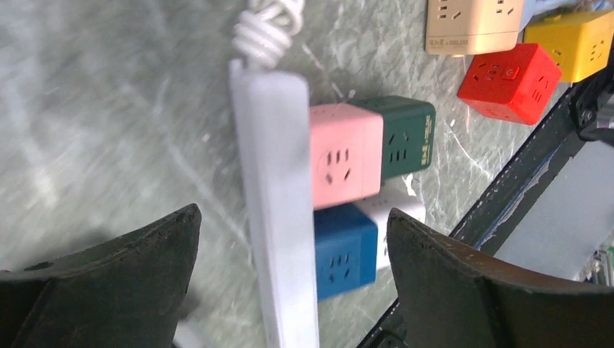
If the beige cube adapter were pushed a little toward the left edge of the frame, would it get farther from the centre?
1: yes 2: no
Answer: 2
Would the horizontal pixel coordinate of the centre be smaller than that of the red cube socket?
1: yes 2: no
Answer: 1
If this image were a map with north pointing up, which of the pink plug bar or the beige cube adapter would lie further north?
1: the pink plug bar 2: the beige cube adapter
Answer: 2
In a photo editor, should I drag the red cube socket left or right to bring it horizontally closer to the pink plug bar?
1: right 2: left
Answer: 2
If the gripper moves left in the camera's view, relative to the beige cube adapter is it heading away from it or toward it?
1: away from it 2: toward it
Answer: 1
